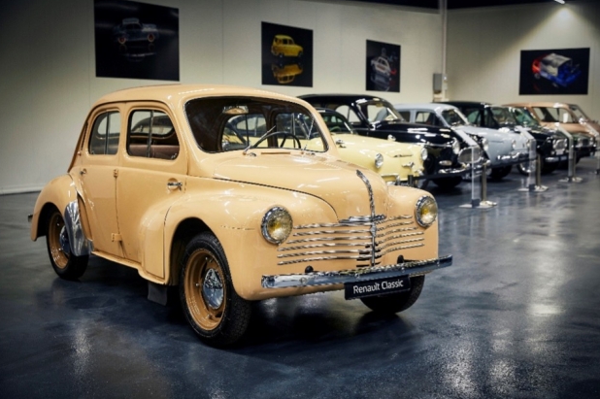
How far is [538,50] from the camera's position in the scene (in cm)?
2684

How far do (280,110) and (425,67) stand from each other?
21.6 meters

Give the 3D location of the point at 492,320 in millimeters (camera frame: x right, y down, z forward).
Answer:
(1409, 888, 5466)

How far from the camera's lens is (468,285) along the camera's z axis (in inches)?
259

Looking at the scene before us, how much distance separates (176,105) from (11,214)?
6.50 metres

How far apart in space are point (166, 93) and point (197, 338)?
6.23 feet

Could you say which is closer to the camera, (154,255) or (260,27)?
(154,255)

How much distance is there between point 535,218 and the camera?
1074 centimetres

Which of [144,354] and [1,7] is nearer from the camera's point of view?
[144,354]

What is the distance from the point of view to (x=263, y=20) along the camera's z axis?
18.8 meters

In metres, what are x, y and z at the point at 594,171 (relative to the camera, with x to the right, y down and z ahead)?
(7.55, -0.72, 19.18)

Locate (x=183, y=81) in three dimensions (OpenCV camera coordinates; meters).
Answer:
(-2.61, -2.64, 16.66)

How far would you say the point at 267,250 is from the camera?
14.9ft

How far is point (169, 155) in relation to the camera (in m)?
5.61

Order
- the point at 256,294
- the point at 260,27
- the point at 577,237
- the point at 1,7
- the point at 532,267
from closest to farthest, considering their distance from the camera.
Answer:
1. the point at 256,294
2. the point at 532,267
3. the point at 577,237
4. the point at 1,7
5. the point at 260,27

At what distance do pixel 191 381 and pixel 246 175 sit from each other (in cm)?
152

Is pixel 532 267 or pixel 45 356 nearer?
pixel 45 356

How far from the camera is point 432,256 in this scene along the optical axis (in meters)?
5.35

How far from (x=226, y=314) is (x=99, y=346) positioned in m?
0.87

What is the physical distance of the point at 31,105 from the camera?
14.0 metres

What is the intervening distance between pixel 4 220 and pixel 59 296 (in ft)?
15.7

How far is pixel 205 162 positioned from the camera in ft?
17.3

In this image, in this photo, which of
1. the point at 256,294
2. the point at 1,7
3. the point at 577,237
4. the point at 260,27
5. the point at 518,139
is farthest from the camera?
the point at 260,27
